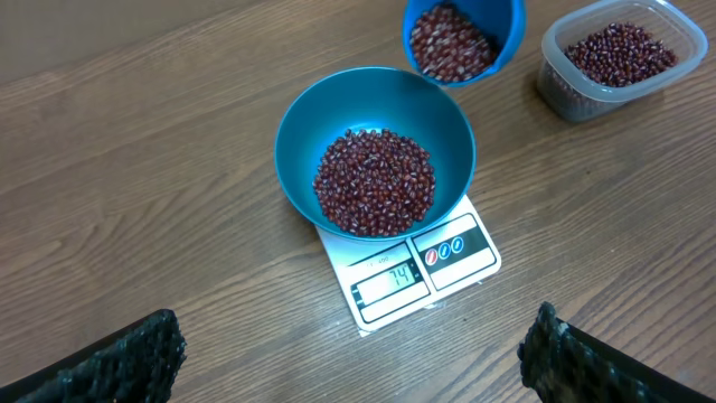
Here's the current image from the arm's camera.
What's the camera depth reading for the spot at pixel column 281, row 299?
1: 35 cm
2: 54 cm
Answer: 1
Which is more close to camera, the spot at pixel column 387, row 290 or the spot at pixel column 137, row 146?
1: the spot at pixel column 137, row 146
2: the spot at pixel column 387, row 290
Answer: 2
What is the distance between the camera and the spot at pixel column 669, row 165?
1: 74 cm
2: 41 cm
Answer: 2
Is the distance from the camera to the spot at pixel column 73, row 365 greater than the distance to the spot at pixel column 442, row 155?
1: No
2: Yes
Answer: 1
